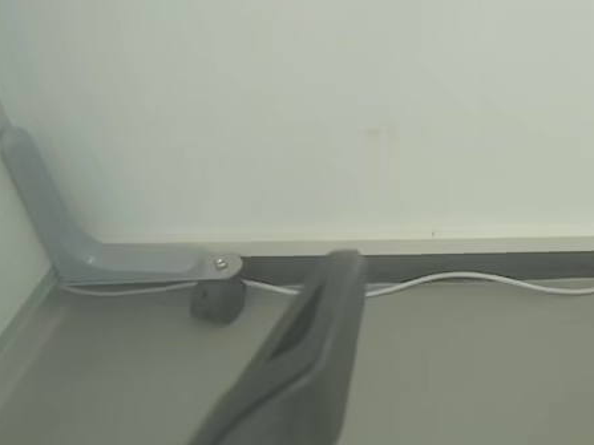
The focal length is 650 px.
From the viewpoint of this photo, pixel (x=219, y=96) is 70.1 cm away.
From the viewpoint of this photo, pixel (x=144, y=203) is 81.5 cm away.
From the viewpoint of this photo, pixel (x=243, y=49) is 66.4 cm away.
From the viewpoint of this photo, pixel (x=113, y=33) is 67.7 cm away.
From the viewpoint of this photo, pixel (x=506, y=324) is 71.2 cm away.
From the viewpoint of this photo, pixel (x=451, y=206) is 74.3 cm away.
